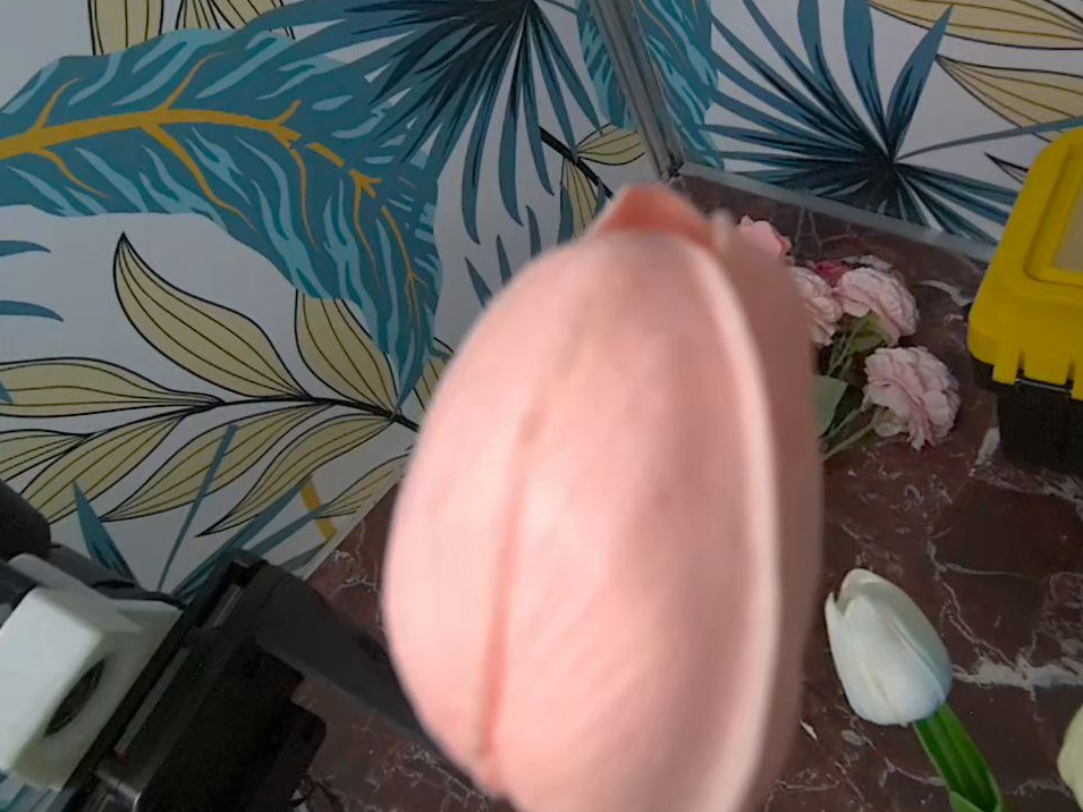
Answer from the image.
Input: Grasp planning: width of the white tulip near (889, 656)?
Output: 0.033 m
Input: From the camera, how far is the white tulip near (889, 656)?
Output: 0.244 m
